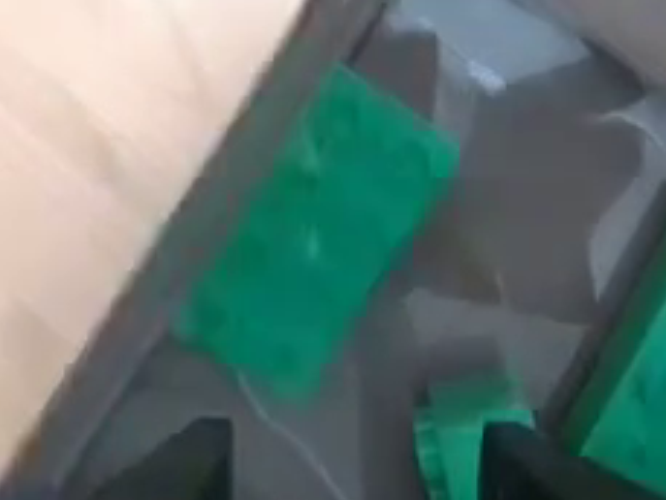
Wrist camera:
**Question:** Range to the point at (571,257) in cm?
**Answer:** 21.6 cm

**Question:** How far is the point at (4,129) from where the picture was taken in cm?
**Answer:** 21.6 cm

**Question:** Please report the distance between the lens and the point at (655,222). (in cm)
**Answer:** 21.4 cm

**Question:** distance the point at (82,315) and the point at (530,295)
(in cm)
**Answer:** 10.6 cm

